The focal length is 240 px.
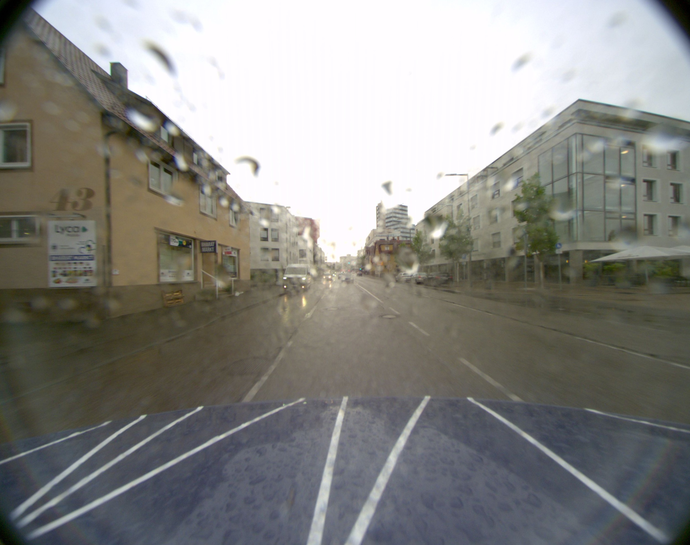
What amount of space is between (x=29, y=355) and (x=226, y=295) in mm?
9632

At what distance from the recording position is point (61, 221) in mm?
7604

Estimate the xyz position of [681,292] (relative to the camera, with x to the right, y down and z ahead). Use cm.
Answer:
(2046, 103, 1482)

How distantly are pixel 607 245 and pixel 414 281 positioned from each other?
1687cm

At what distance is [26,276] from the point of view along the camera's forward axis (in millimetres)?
8029

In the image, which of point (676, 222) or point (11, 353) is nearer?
point (11, 353)

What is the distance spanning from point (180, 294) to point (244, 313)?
3717mm

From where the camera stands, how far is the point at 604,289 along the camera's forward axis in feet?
56.2

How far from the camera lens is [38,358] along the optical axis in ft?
17.3

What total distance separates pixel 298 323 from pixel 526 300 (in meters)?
12.5

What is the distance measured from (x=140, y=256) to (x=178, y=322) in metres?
3.48

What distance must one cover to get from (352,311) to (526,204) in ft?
51.7

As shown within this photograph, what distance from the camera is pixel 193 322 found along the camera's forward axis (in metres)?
8.60

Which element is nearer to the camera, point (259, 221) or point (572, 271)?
point (572, 271)

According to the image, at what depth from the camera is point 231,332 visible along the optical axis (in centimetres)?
735

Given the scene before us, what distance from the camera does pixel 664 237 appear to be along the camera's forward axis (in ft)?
71.4

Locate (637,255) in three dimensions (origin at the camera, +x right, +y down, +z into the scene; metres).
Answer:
(19.85, -1.35, 16.49)

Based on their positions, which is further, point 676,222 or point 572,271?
point 676,222

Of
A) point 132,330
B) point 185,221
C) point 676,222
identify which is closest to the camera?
point 132,330

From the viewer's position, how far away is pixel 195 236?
43.4ft

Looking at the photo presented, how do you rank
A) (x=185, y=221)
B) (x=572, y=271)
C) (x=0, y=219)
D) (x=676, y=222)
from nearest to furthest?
(x=0, y=219), (x=185, y=221), (x=572, y=271), (x=676, y=222)

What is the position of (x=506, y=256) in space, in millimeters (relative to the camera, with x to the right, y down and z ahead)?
(18358, -2087, 27765)

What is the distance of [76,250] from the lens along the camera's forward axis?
8.01 metres
